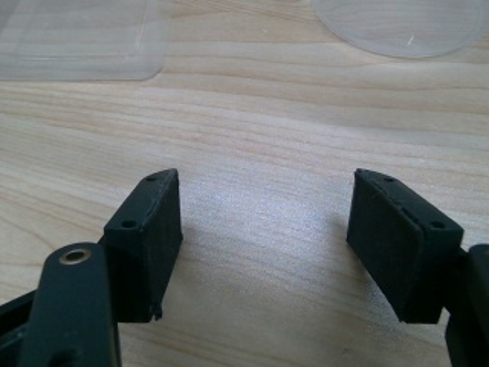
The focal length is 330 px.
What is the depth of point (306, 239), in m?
0.108
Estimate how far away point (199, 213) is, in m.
0.113
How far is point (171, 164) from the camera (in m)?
0.122
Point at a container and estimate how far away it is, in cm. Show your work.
Position in the image: (401, 28)
Opposite edges: (329, 29), (488, 29)
Size in the image = 488 − 329 = 159 px
Actual size ≈ 7.5 cm
Distance from the camera = focal length × actual size / size in the image = 330 × 7.5 / 159 = 15.6 cm
